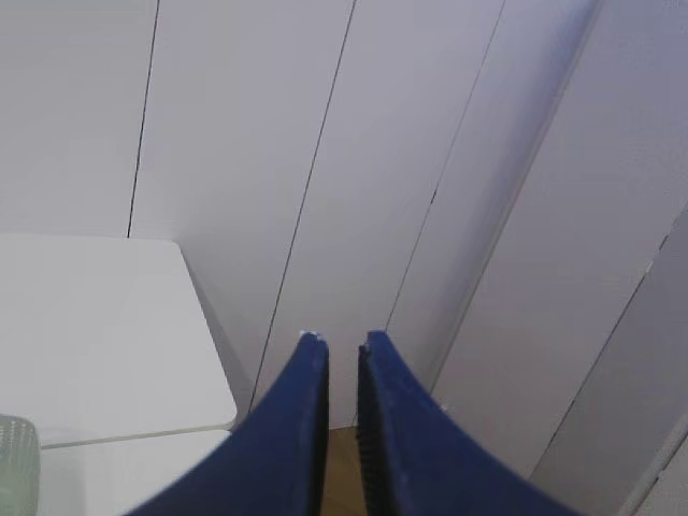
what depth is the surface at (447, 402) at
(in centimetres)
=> That's 180.4 cm.
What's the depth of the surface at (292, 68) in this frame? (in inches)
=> Estimated at 44.1 in.
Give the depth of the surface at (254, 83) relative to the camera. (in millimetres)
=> About 1103 mm from the camera.
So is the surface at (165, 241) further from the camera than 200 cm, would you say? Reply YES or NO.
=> NO
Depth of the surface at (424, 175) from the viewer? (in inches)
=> It's about 55.5 in away.
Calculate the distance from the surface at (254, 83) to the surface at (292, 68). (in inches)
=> My estimate is 3.5 in.
